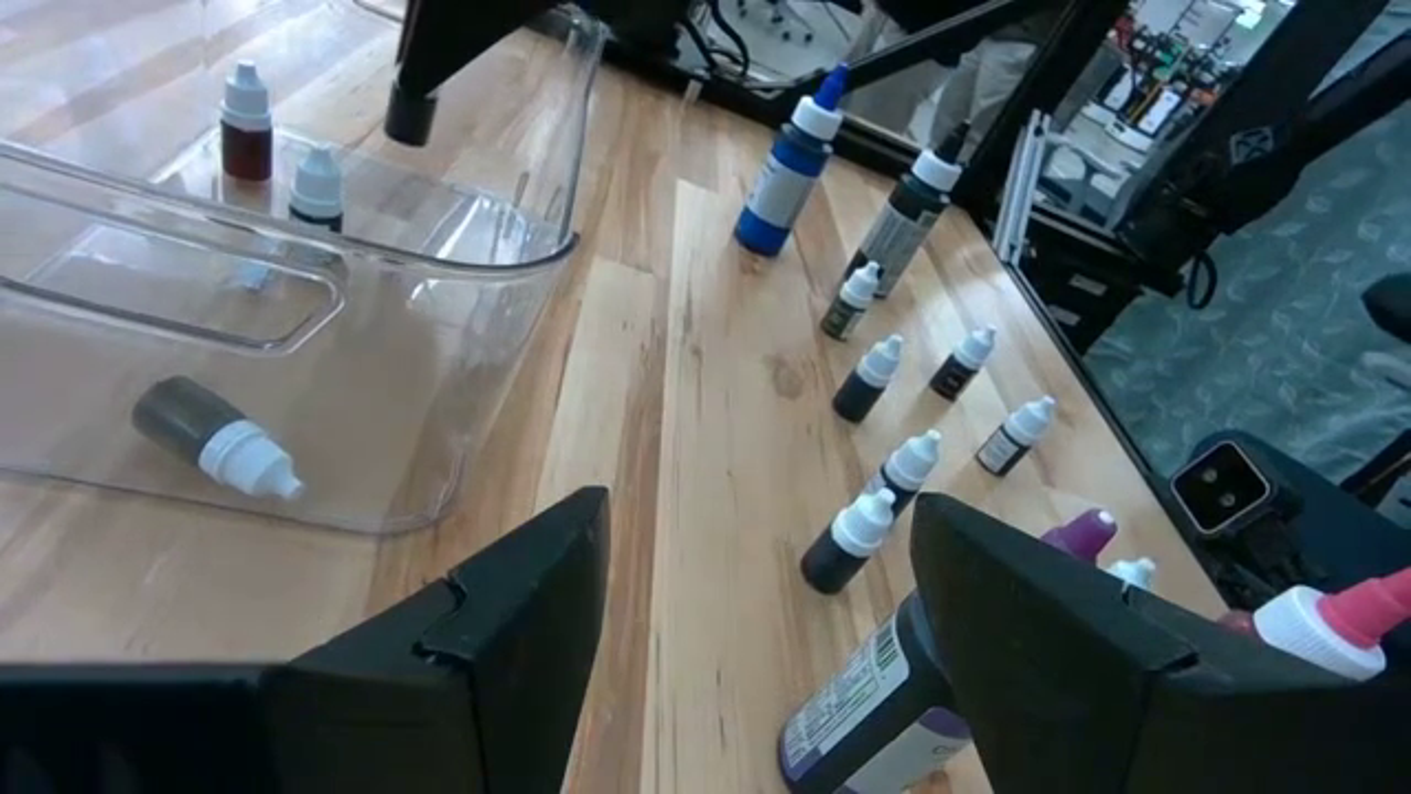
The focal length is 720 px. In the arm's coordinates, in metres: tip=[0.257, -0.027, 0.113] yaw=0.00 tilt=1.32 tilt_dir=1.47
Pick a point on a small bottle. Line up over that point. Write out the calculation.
Small bottle: at (860, 393)
Spot straight below the gripper: below the picture
Offset right in the picture ≈ 0.103 m
Offset up in the picture ≈ 0.213 m
Picture right, in the arm's axes = (cos(yaw), sin(yaw)) = (cos(0.00), sin(0.00)) = (1.000, 0.000)
Picture up, in the arm's axes = (-sin(yaw), cos(yaw)) = (0.000, 1.000)
Move = offset right × picture right + offset up × picture up = 0.103 × (1.000, 0.000) + 0.213 × (0.000, 1.000) = (0.103, 0.213) m
New position = tip + move = (0.257, -0.027) + (0.103, 0.213) = (0.360, 0.186) m
Length of the move = √(0.103² + 0.213²) = 0.237 m
Lined up to begin with (within 0.02 m)? 0.237 ≥ 0.02, so no
